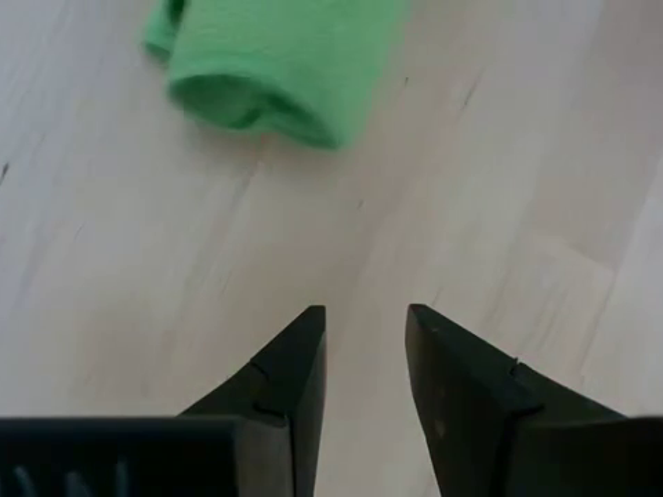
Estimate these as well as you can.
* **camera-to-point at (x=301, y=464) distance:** 7.4 centimetres
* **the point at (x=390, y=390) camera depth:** 14.9 centimetres
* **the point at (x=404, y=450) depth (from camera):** 14.9 centimetres
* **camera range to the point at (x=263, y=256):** 14.1 centimetres
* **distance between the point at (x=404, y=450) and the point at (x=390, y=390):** 2.1 centimetres
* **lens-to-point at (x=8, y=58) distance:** 12.8 centimetres
